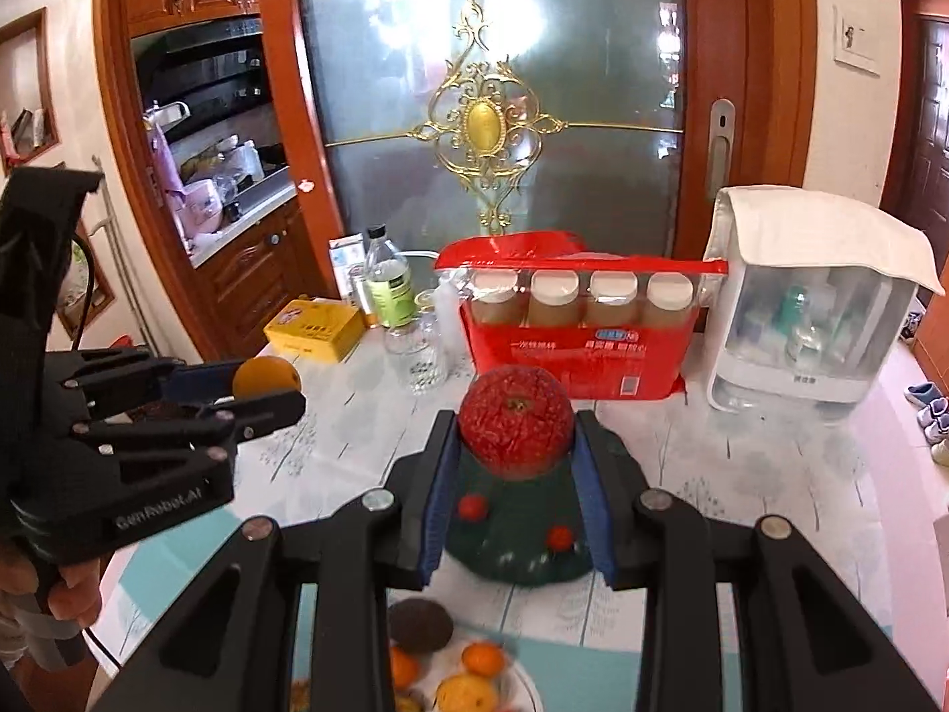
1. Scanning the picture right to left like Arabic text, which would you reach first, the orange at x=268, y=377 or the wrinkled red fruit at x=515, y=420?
The wrinkled red fruit.
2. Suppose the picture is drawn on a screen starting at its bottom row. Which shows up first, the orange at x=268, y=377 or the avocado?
The avocado.
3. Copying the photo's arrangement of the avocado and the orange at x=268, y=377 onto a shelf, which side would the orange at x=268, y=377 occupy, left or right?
Left.
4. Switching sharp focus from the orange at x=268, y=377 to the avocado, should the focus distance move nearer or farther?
Farther.
